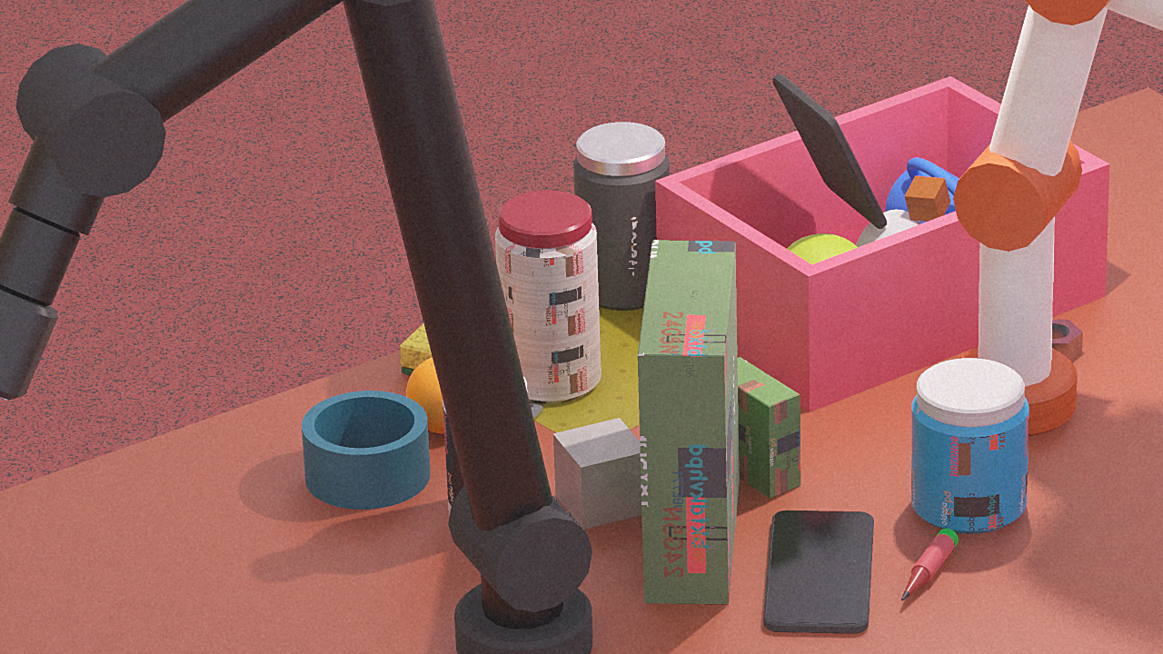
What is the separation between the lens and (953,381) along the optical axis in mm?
3348

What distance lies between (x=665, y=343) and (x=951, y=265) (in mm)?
420

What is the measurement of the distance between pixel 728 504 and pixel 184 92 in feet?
1.835

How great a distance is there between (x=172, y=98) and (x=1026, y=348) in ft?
2.664

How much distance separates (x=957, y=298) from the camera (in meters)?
3.570

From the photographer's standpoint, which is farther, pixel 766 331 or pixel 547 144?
pixel 547 144

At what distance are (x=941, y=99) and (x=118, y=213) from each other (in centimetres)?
170.4

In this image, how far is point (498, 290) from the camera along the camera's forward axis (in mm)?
3077

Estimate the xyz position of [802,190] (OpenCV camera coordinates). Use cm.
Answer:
(17.9, -11.1, 369.0)

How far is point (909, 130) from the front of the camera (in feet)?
12.249

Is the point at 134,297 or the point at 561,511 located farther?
the point at 134,297

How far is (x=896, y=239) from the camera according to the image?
351.3 centimetres

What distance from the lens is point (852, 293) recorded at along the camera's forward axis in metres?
3.501

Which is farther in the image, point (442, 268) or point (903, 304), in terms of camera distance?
point (903, 304)

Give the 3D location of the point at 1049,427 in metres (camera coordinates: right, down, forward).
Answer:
(0.358, 0.077, 3.482)

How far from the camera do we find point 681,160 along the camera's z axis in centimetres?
530.4

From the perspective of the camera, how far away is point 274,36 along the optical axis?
2.935 metres
